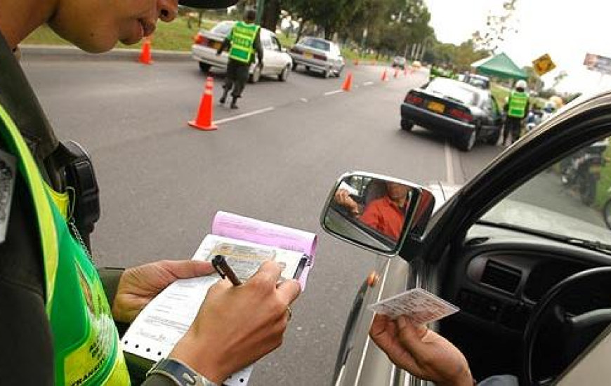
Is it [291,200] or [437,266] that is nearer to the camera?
[437,266]

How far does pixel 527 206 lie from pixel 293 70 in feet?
76.3

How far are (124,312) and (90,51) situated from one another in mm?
735

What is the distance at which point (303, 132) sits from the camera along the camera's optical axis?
10.8 metres

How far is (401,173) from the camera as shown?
360 inches

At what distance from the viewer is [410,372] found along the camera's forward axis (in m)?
1.52

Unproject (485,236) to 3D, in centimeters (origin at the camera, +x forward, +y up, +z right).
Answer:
(234, -18, 74)

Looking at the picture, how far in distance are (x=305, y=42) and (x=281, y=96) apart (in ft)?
35.3

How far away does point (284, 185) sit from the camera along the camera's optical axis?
691cm

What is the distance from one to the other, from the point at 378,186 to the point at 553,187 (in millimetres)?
1555

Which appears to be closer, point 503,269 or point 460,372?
point 460,372

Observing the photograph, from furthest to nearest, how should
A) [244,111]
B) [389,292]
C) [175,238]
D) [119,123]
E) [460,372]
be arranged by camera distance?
[244,111], [119,123], [175,238], [389,292], [460,372]

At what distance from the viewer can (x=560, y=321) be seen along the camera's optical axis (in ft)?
6.31

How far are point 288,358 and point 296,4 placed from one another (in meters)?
35.1

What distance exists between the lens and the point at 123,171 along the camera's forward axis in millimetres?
6059

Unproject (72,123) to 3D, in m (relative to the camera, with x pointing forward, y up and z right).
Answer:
(7.42, 0.91, -3.04)

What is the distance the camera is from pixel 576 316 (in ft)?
6.16

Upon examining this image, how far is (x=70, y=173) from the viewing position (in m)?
1.29

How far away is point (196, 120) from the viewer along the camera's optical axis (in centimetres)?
913

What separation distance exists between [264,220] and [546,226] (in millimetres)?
3289

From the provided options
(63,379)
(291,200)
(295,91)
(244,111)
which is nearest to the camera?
(63,379)

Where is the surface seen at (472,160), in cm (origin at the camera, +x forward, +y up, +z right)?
(1230, 71, 363)

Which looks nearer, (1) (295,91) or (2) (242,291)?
(2) (242,291)
